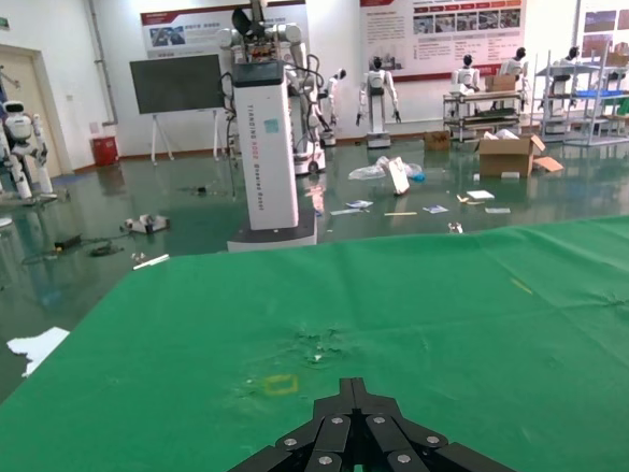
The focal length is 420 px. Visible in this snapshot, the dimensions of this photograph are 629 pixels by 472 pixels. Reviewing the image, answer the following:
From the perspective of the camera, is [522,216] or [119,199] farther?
[119,199]

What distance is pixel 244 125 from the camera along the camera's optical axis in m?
2.23

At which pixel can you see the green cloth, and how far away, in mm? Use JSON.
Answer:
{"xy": [466, 301], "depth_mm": 578}

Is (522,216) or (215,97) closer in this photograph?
(522,216)

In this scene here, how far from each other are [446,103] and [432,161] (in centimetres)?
106.6

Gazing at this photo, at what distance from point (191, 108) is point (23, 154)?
2.28 metres

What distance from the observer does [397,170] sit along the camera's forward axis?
13.580 ft

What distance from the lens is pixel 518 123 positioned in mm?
5510

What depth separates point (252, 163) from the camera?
2300 millimetres

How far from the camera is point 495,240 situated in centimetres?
77.4

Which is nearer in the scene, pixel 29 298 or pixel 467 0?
pixel 29 298

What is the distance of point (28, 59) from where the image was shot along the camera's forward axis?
213.24 inches

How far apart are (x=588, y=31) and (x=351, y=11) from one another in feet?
10.86

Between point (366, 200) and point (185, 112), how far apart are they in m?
3.65

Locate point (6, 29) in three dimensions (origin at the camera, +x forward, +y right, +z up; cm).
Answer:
(500.4, -364.3, 244.8)

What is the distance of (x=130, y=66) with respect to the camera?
6.09 meters

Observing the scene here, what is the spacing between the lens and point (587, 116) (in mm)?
5231

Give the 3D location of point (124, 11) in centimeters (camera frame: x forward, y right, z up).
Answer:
(602.1, -272.6, 322.2)
